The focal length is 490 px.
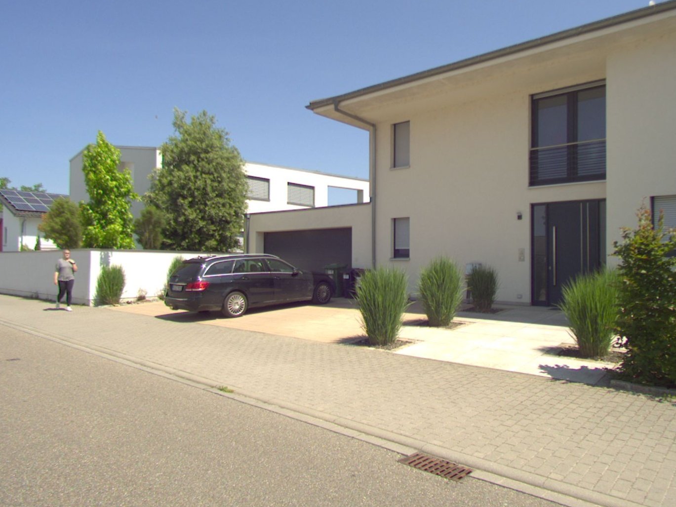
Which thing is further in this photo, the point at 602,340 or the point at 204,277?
the point at 204,277

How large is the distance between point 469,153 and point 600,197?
351 centimetres

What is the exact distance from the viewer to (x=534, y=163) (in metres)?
12.2

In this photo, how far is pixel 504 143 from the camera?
41.5 feet

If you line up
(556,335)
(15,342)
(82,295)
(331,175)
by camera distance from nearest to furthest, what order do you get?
(556,335)
(15,342)
(82,295)
(331,175)

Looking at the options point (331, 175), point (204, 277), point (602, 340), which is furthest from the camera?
point (331, 175)

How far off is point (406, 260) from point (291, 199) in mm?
13803

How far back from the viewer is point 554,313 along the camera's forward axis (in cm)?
1061

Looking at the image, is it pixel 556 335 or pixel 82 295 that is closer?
pixel 556 335

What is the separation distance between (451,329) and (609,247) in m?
4.53

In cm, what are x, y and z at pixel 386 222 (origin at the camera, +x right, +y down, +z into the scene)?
(152, -93, 1512)

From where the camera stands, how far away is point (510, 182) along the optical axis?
12.5m

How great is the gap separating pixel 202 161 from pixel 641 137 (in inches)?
580

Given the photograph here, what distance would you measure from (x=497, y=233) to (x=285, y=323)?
5944mm

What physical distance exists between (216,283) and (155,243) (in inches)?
267

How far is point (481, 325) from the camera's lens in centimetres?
968

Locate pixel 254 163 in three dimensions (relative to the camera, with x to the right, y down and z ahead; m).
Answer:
(-4.23, -4.44, 25.07)

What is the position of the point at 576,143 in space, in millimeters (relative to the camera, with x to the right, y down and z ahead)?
(5695, -2557, 11630)

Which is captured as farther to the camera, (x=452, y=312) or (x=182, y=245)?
(x=182, y=245)

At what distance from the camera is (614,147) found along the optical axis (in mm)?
10045

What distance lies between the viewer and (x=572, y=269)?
457 inches

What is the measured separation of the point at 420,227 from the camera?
14.3 m

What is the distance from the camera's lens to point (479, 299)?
1141 cm
